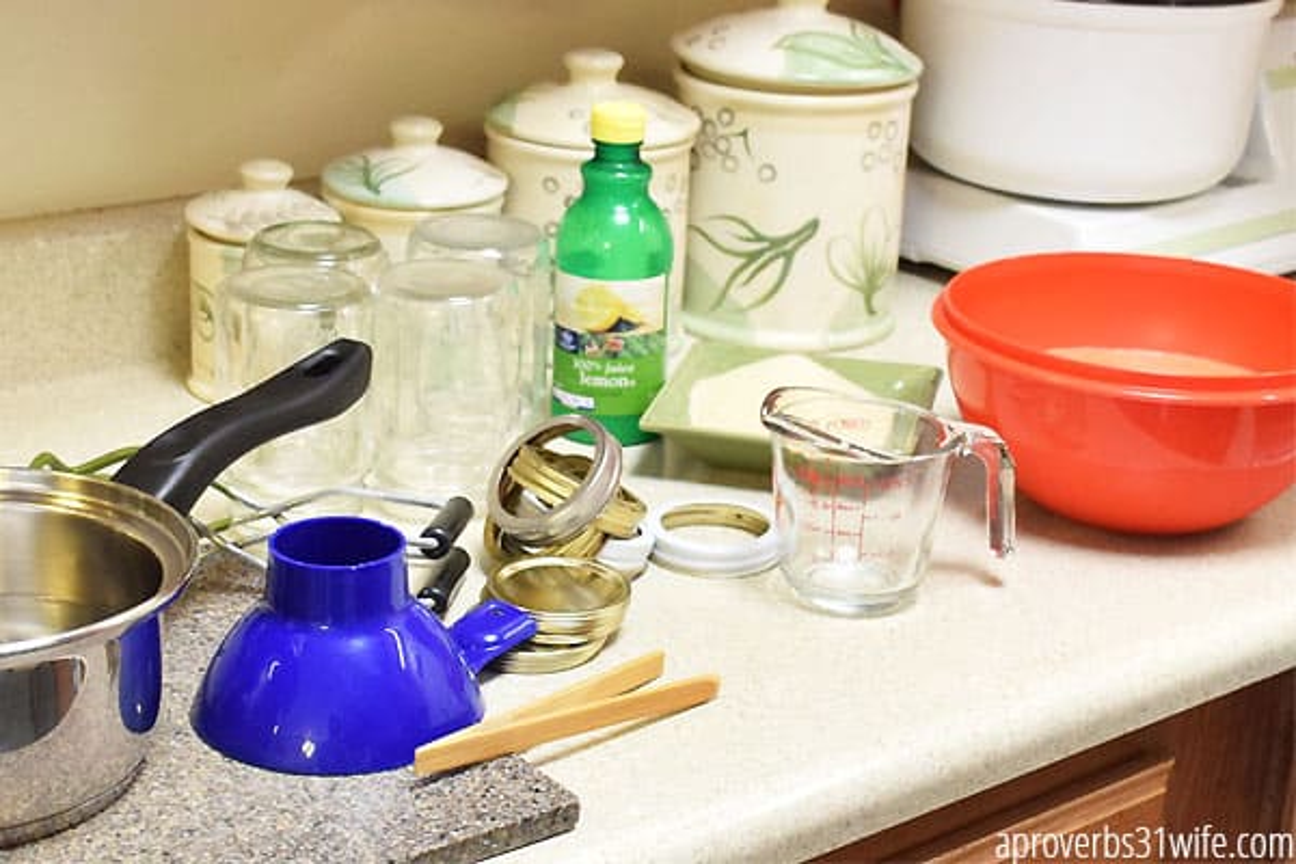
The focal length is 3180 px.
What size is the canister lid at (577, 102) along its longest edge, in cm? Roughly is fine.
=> 13
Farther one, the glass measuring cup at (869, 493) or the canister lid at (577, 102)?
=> canister lid
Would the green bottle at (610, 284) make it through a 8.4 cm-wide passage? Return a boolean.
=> True
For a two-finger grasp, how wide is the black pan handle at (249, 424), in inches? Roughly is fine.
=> 1
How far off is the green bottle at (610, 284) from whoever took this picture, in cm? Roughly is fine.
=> 185
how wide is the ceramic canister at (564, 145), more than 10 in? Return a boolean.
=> False
